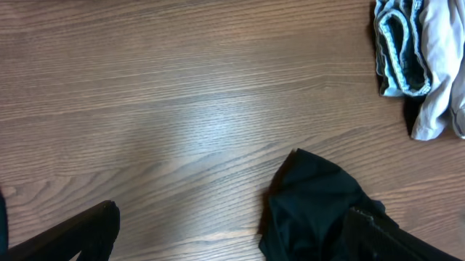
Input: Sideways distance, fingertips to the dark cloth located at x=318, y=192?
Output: 11.6 cm to the right
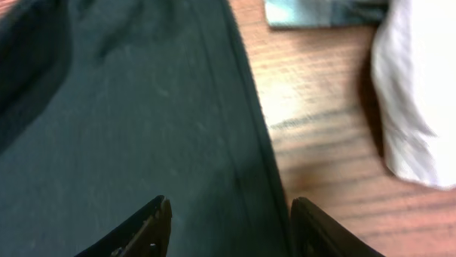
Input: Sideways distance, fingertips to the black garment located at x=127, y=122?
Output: 6.8 cm to the left
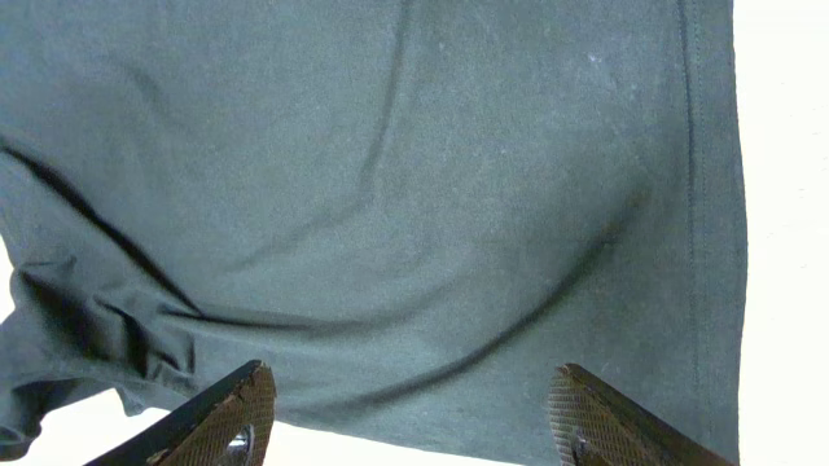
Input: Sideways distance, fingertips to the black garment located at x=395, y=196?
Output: 1.0 cm to the left
